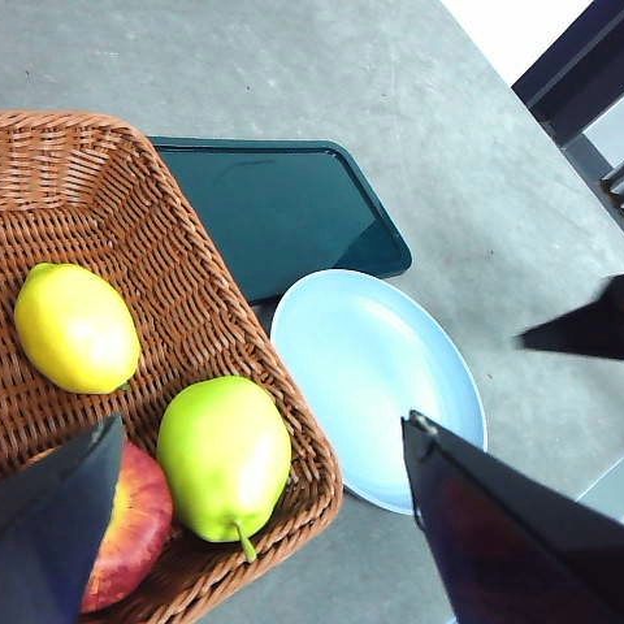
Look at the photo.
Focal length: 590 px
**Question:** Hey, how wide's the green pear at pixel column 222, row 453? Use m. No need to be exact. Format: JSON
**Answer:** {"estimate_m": 0.07}

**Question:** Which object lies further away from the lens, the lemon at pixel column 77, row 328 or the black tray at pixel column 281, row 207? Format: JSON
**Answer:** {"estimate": "black tray"}

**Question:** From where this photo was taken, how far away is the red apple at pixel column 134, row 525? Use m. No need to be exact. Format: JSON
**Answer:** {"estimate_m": 0.26}

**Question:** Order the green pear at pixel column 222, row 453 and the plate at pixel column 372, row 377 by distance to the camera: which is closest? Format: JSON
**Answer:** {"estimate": "green pear"}

